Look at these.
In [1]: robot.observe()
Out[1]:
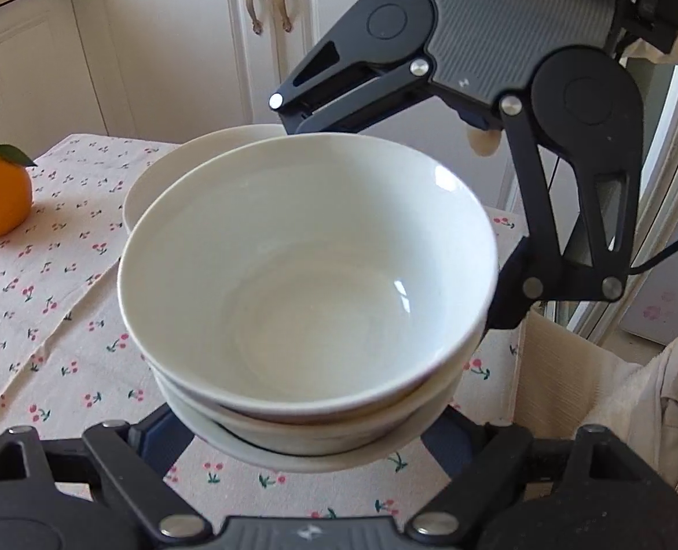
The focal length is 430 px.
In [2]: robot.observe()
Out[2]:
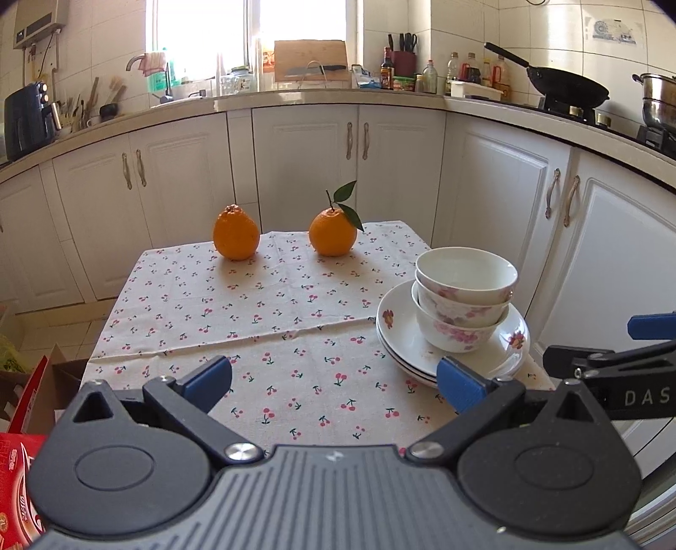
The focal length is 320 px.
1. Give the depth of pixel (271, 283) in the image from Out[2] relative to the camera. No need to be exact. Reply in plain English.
From where the picture was taken, pixel (271, 283) in the image from Out[2] is about 47 cm away.
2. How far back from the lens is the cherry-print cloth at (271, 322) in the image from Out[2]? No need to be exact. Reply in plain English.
By my estimate, the cherry-print cloth at (271, 322) in the image from Out[2] is 40 cm from the camera.
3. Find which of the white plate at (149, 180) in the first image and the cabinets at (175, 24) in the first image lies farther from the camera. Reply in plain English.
Between the white plate at (149, 180) in the first image and the cabinets at (175, 24) in the first image, the one lying at greater depth is the cabinets.
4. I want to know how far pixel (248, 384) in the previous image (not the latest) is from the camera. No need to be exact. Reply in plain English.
The distance from the camera to pixel (248, 384) in the previous image (not the latest) is 13 cm.
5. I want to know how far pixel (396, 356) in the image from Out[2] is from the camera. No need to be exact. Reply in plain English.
By my estimate, pixel (396, 356) in the image from Out[2] is 30 cm from the camera.
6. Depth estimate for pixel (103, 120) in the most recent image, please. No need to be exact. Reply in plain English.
The distance between the camera and pixel (103, 120) in the most recent image comes out to 107 cm.
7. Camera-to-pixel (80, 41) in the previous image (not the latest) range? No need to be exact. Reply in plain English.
Seen from the camera, pixel (80, 41) in the previous image (not the latest) lies at a depth of 93 cm.
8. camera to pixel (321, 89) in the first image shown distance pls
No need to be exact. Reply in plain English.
Relative to the camera, pixel (321, 89) in the first image shown sits at a depth of 18 cm.
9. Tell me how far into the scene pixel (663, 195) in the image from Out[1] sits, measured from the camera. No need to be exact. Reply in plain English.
From the lens, pixel (663, 195) in the image from Out[1] is about 45 cm away.
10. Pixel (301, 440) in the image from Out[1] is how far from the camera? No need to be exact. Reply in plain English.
From where the picture was taken, pixel (301, 440) in the image from Out[1] is about 9 cm away.
